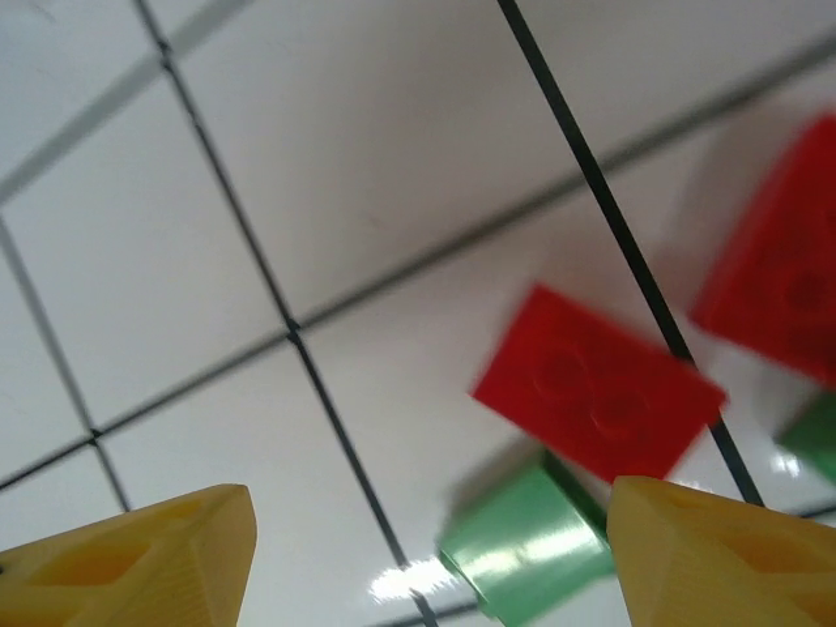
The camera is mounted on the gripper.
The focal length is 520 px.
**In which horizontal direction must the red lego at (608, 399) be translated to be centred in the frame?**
left

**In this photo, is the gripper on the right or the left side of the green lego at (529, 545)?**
left

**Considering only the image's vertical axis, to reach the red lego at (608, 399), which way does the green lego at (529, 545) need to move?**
up

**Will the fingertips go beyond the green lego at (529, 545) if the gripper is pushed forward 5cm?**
yes

